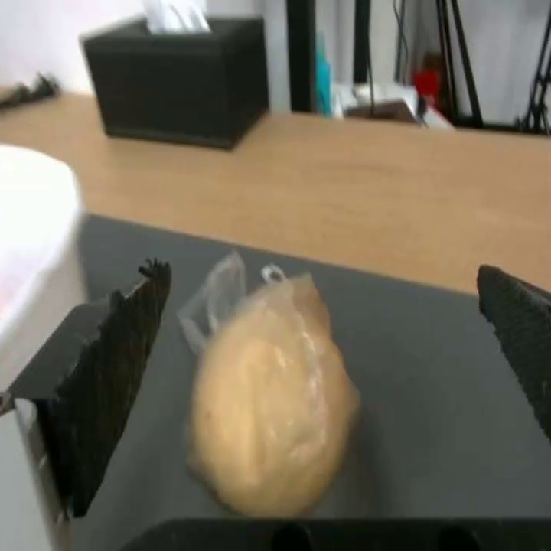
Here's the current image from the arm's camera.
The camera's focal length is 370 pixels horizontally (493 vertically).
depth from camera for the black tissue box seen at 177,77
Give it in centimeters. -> roughly 43.1 cm
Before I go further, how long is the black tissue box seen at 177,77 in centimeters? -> roughly 22.0 cm
